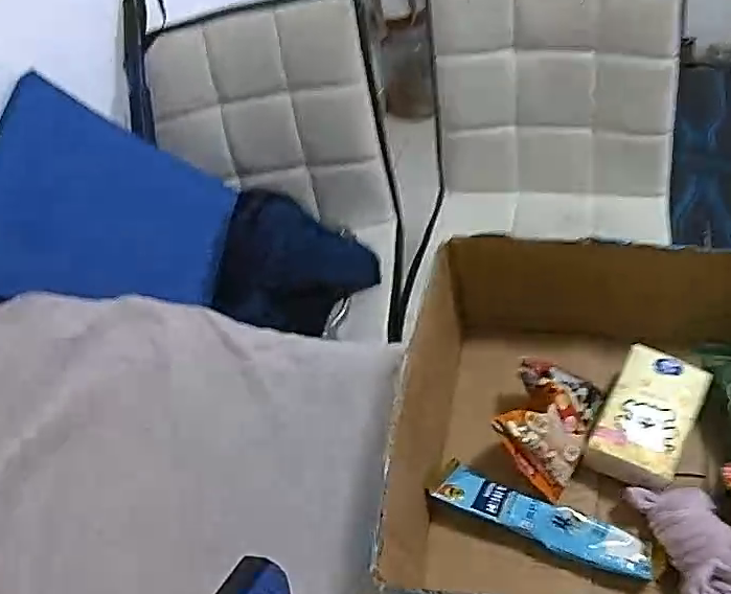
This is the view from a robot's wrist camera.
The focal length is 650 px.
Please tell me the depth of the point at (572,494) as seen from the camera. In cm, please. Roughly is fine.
43 centimetres.
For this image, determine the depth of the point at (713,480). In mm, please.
406 millimetres.
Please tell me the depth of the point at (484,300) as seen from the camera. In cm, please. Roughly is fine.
51 centimetres.
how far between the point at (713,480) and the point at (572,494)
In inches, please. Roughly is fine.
4 inches.
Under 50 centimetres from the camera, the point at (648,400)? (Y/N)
Y.
